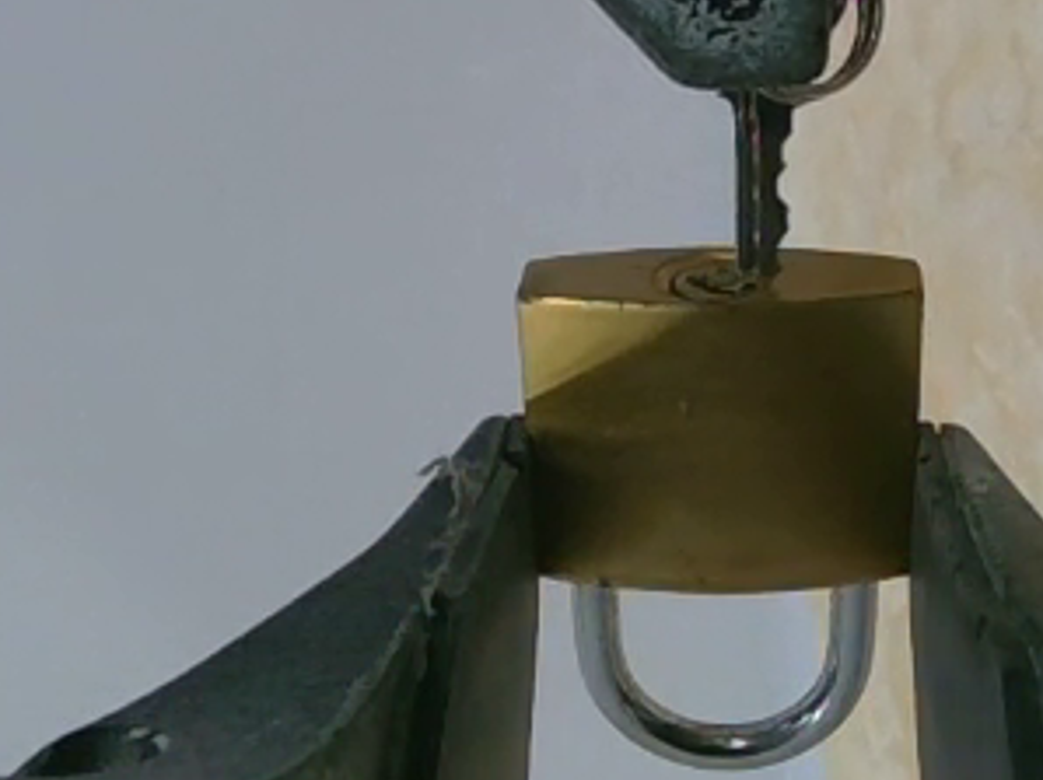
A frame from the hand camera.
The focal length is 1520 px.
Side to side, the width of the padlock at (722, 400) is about 0.035 metres.
